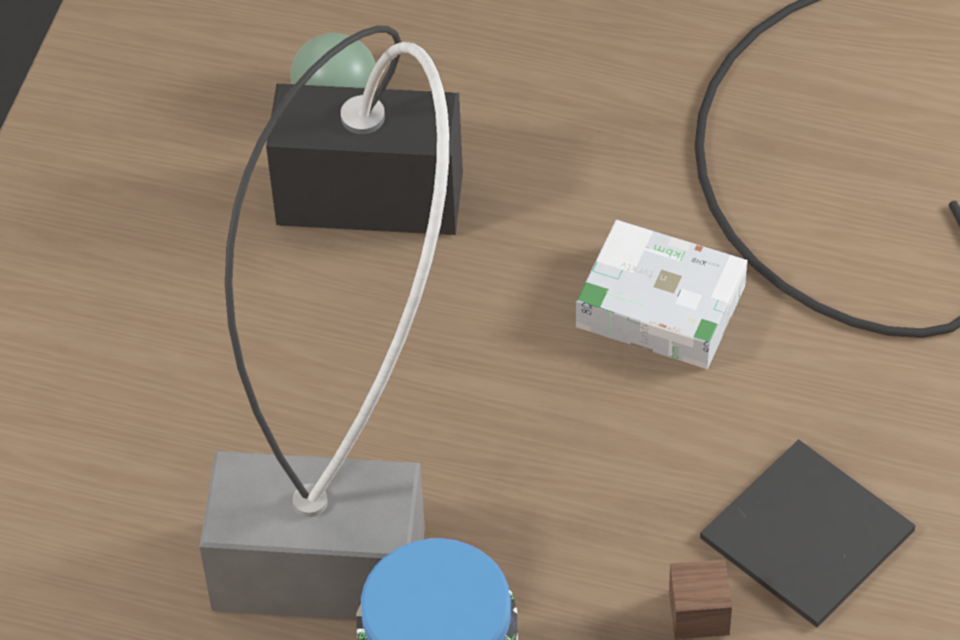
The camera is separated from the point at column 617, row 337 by 1.9 m.
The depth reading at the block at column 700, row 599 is 1.7 m.
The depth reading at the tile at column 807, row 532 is 1.8 m.
